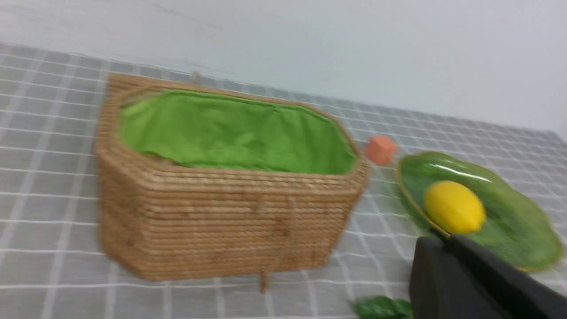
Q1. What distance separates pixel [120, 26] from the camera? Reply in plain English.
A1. Along the camera's viewing axis, pixel [120, 26] is 65.9 cm out.

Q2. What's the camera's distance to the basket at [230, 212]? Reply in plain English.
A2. The z-distance from the camera to the basket at [230, 212] is 36.9 cm.

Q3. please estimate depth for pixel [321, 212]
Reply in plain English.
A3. The camera sees pixel [321, 212] at a depth of 40.2 cm.

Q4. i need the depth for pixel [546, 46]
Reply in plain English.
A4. Pixel [546, 46] is at a depth of 87.0 cm.

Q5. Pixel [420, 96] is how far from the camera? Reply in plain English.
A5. The distance between the lens and pixel [420, 96] is 87.4 cm.

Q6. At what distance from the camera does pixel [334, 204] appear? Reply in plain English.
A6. The range from the camera to pixel [334, 204] is 40.1 cm.

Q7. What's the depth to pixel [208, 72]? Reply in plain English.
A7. The distance from the camera to pixel [208, 72] is 73.6 cm.

